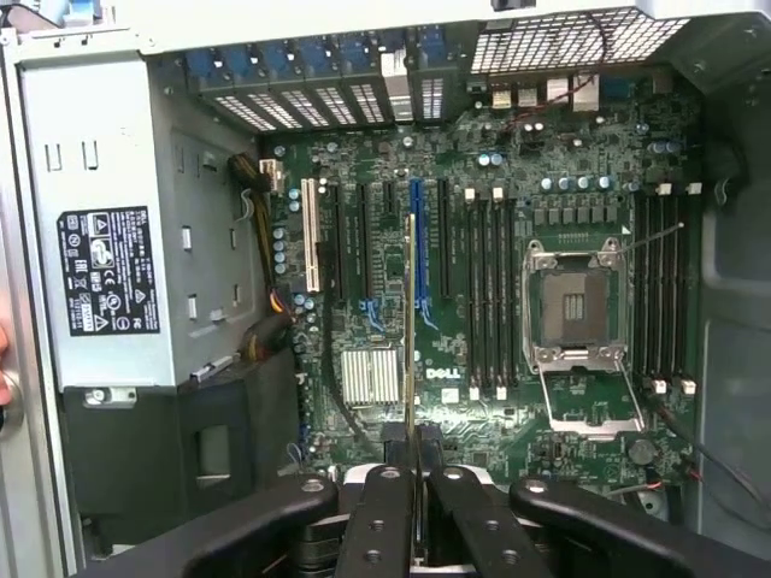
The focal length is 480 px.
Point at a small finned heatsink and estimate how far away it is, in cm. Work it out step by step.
Pixel: (370, 375)
Opposite edges: (368, 348), (371, 404)
Apparent span = √((371 - 368)² + (404 - 348)²) = 56 px
Actual span ≈ 4.4 cm
Depth = focal length · actual span / apparent span = 480 · 4.4 / 56 = 37.7 cm
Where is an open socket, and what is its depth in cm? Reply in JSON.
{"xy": [577, 301], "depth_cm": 35.7}
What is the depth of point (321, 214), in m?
0.37
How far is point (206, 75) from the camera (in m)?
0.26
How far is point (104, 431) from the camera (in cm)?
24.8
